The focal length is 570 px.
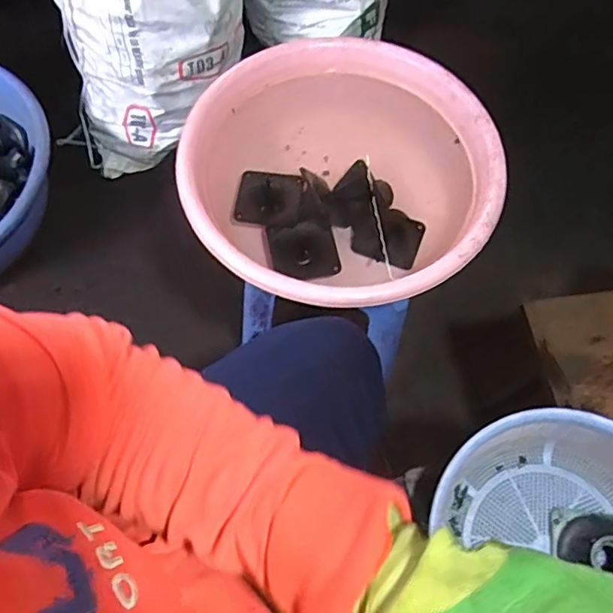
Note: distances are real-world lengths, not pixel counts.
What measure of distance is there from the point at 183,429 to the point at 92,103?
1.256 meters

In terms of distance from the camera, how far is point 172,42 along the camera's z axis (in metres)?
1.192

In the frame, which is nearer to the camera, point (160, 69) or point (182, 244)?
point (182, 244)

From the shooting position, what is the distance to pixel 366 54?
2.824 feet

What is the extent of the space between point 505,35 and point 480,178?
1297 millimetres

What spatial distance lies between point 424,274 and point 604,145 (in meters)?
1.229

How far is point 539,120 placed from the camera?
1.733m

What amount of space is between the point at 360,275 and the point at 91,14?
2.732 feet

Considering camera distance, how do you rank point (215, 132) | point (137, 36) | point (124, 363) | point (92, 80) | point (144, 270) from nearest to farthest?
1. point (124, 363)
2. point (215, 132)
3. point (144, 270)
4. point (137, 36)
5. point (92, 80)

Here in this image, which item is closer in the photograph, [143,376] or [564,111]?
[143,376]

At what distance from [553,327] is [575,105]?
3.787 feet

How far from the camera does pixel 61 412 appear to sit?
26.7cm

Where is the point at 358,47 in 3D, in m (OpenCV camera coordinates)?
(0.079, -0.393, 0.863)

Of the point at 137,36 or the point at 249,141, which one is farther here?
the point at 137,36

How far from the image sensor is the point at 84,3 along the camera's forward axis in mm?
1155

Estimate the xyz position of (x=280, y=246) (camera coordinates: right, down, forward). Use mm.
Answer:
(-37, -86, 806)

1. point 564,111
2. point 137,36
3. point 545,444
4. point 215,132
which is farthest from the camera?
point 564,111

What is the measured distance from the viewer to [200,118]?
80.7 centimetres

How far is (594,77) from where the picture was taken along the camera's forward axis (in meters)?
1.616

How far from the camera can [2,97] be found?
4.631 feet

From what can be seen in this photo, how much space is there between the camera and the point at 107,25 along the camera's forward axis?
115.6 centimetres

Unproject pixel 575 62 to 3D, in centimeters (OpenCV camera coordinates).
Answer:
(78.5, -71.0, 165.6)

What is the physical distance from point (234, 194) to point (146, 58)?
22.71 inches
